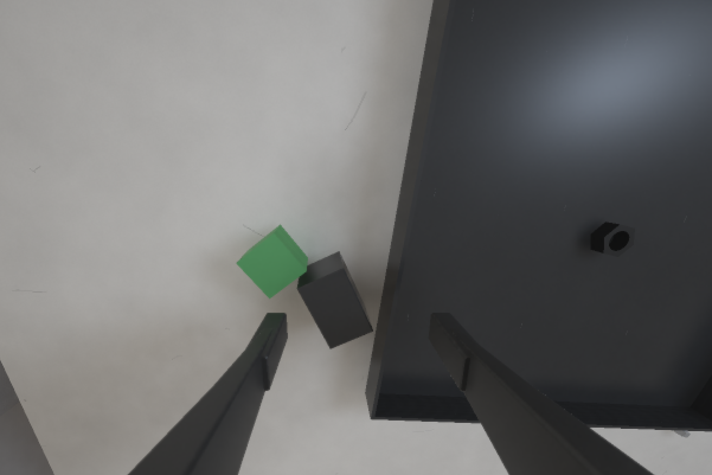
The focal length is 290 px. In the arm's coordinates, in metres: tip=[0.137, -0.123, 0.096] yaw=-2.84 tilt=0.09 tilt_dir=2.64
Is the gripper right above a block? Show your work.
Block: pixel (334, 301)
Spot straight below the gripper: (354, 311)
Gap right in the picture: about -0.012 m
Gap up in the picture: about 0.007 m
Picture right, in the arm's axes = (cos(yaw), sin(yaw)) = (cos(-2.84), sin(-2.84)) = (-0.955, -0.297)
Picture up, in the arm's axes = (-sin(yaw), cos(yaw)) = (0.297, -0.955)
Move = gap right * picture right + gap up * picture up = -0.012 * (-0.955, -0.297) + 0.007 * (0.297, -0.955) = (0.014, -0.003) m
Goal = tip + move = (0.137, -0.123) + (0.014, -0.003) = (0.151, -0.126) m
Distance to move = sqrt(0.014^2 + (-0.003)^2) = 0.014 m
Lined up (within 0.02 m)? 0.014 < 0.02, so yes
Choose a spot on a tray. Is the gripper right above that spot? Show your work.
Tray: pixel (533, 196)
Spot straight below the gripper: (354, 311)
Gap right in the picture: about 0.115 m
Gap up in the picture: about 0.061 m
Picture right, in the arm's axes = (cos(yaw), sin(yaw)) = (cos(-2.84), sin(-2.84)) = (-0.955, -0.297)
Picture up, in the arm's axes = (-sin(yaw), cos(yaw)) = (0.297, -0.955)
Move = gap right * picture right + gap up * picture up = 0.115 * (-0.955, -0.297) + 0.061 * (0.297, -0.955) = (-0.092, -0.092) m
Goal = tip + move = (0.137, -0.123) + (-0.092, -0.092) = (0.045, -0.215) m
Distance to move = sqrt((-0.092)^2 + (-0.092)^2) = 0.130 m
Lined up (within 0.02 m)? 0.130 >= 0.02, so no
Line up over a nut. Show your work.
Nut: pixel (617, 241)
Spot straight below the gripper: (354, 311)
Gap right in the picture: about 0.177 m
Gap up in the picture: about 0.032 m
Picture right, in the arm's axes = (cos(yaw), sin(yaw)) = (cos(-2.84), sin(-2.84)) = (-0.955, -0.297)
Picture up, in the arm's axes = (-sin(yaw), cos(yaw)) = (0.297, -0.955)
Move = gap right * picture right + gap up * picture up = 0.177 * (-0.955, -0.297) + 0.032 * (0.297, -0.955) = (-0.160, -0.083) m
Goal = tip + move = (0.137, -0.123) + (-0.160, -0.083) = (-0.023, -0.206) m
Distance to move = sqrt((-0.160)^2 + (-0.083)^2) = 0.180 m
Lined up already (within 0.02 m)? 0.180 >= 0.02, so no
